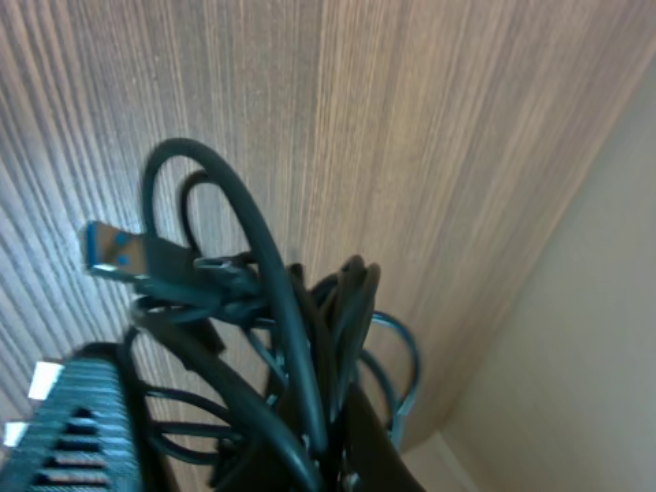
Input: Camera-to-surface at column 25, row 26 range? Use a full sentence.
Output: Looking through the camera, the surface at column 25, row 26 is about 17.7 cm away.
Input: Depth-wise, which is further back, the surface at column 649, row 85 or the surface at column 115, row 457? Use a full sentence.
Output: Comparing the surface at column 649, row 85 with the surface at column 115, row 457, the object at greater depth is the surface at column 649, row 85.
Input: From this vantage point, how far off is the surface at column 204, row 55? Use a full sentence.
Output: Judging by eye, the surface at column 204, row 55 is 22.0 cm from the camera.
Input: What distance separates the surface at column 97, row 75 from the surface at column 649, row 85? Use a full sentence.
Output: The vector from the surface at column 97, row 75 to the surface at column 649, row 85 has a length of 51.5 cm.
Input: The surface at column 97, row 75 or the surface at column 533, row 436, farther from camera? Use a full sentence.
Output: Of the surface at column 97, row 75 and the surface at column 533, row 436, the camera is farther from the surface at column 533, row 436.
